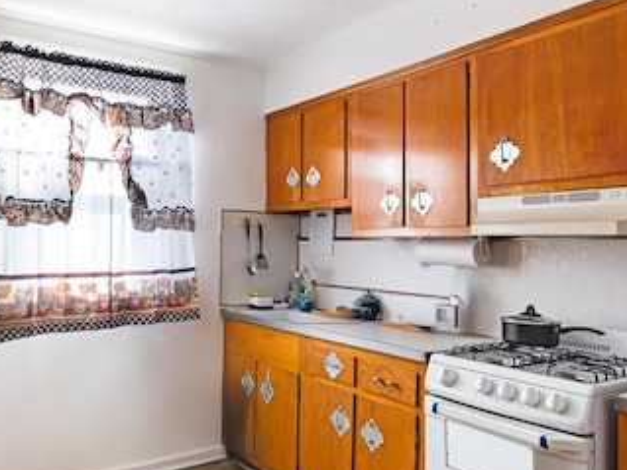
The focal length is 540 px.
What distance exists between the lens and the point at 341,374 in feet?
8.37

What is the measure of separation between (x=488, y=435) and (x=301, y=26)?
7.27 ft

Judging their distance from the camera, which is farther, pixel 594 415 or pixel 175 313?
pixel 175 313

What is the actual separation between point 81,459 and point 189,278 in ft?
3.83

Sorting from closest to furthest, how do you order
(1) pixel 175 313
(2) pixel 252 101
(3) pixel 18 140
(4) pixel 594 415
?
(4) pixel 594 415 < (3) pixel 18 140 < (1) pixel 175 313 < (2) pixel 252 101

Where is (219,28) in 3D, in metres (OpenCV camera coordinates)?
(-0.54, -1.12, 2.95)

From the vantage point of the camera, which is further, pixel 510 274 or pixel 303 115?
pixel 303 115

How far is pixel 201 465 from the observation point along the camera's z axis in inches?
125

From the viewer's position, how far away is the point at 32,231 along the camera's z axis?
8.16ft

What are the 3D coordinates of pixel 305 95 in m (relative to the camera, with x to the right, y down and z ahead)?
(-0.08, -0.84, 3.36)

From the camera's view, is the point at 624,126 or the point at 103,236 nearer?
the point at 624,126

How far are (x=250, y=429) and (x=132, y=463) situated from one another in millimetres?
709

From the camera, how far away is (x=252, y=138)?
3.54 metres

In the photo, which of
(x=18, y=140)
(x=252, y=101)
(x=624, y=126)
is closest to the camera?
(x=624, y=126)

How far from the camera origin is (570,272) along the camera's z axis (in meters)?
2.45

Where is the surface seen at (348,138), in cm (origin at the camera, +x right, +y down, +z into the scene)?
(15, -51, 304)

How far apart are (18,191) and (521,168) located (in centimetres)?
221

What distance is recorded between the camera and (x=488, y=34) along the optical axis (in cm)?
249

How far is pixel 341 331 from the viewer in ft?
8.57

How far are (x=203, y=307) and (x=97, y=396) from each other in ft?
2.73

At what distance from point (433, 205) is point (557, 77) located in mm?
674

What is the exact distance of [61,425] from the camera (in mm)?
2626

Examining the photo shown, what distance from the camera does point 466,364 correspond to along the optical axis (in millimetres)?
1994
